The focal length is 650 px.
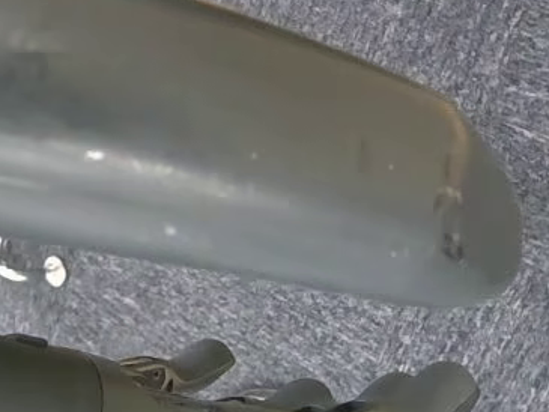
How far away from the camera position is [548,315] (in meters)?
0.64

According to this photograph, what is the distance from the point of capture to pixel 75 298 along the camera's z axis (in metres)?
0.98

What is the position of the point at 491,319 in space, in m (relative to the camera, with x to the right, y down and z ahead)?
(0.231, 0.121, 0.677)

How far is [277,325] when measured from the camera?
818 millimetres

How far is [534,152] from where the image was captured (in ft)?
2.09

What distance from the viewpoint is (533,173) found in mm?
639

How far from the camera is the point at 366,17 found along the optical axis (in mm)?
715

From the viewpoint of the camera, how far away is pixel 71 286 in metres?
0.98

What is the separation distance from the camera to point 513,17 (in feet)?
2.08

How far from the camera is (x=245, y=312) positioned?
83.9cm
